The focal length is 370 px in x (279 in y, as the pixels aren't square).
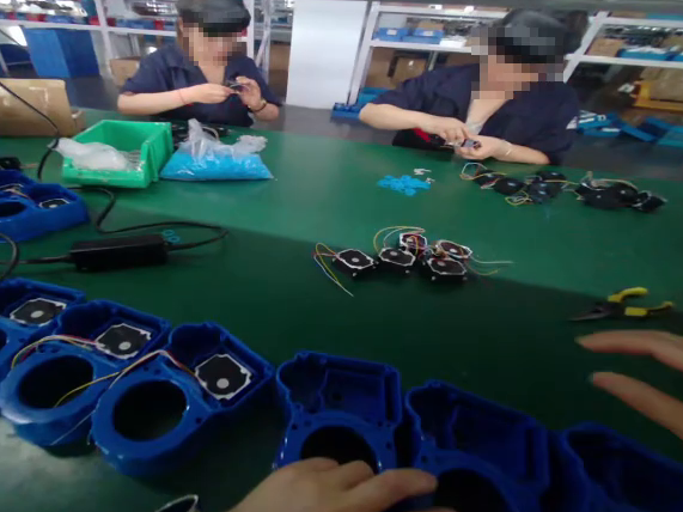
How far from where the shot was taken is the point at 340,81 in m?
3.573

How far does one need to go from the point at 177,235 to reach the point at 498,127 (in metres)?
0.915

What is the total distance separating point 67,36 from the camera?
13.271 ft

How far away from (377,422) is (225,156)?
2.148ft

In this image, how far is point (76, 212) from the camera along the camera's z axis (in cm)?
54.2

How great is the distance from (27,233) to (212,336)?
381mm

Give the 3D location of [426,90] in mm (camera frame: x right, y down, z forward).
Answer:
(233, -617, 1011)

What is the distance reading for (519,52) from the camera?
2.573 feet

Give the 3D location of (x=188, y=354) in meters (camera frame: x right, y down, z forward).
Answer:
(-0.144, 0.120, 0.350)

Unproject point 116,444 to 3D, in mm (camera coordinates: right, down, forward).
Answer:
(-164, 179, 275)

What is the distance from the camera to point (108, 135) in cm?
74.9

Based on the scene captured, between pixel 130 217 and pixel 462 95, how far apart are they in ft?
3.052

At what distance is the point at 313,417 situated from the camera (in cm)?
32.4

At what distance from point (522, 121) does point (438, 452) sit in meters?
1.018

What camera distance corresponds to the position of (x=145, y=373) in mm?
320

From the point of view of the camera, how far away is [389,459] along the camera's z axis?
0.315m

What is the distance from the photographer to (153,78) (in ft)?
3.150
